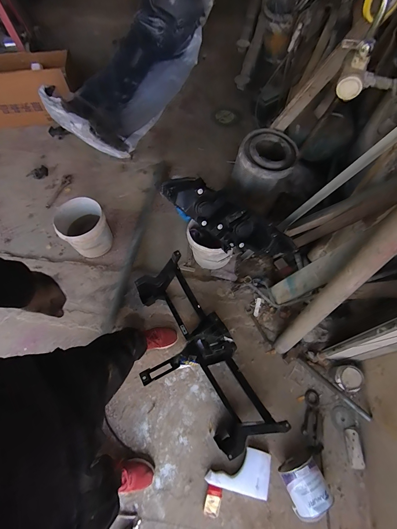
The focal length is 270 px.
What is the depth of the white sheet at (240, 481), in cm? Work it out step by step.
Edge pixels: (205, 474), (268, 493)
True size ~ 26.9 cm
Apparent size = sqrt((268 - 205)**2 + (493 - 474)**2) = 66 px
Distance from the camera = focal length * true size / apparent size = 270 * 26.9 / 66 = 110.0 cm
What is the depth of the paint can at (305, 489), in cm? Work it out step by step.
Edge pixels: (290, 459), (316, 521)
True size ~ 26.6 cm
Apparent size = sqrt((316 - 290)**2 + (521 - 459)**2) = 67 px
Distance from the camera = focal length * true size / apparent size = 270 * 26.6 / 67 = 107.2 cm
